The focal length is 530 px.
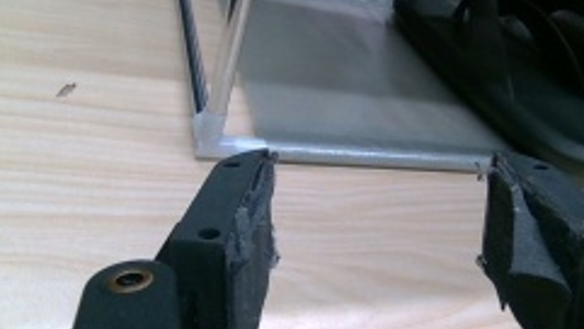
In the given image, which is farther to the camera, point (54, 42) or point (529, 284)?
point (54, 42)

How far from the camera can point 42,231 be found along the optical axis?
8.57 inches

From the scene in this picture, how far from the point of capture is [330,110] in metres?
0.333

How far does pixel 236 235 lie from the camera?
0.079m

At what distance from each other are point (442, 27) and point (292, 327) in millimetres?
310

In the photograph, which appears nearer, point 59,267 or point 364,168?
point 59,267

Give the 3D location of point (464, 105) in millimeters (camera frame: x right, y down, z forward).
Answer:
(130, -45, 386)

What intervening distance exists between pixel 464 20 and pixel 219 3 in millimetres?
211

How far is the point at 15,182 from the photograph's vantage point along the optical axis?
233mm

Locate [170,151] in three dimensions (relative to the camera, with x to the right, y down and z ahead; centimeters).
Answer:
(-6.1, -0.7, 27.3)

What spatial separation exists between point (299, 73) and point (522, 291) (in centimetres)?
28.9

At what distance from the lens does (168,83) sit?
0.317m

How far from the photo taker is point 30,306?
0.193 m

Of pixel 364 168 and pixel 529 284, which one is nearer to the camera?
pixel 529 284

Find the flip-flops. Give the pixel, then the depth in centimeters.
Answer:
(548,95), 37.0 centimeters

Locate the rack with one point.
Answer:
[221, 32]

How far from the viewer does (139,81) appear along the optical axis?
0.313 meters

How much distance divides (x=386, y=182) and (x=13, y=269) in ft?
0.608

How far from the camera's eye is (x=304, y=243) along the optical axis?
24.6 centimetres
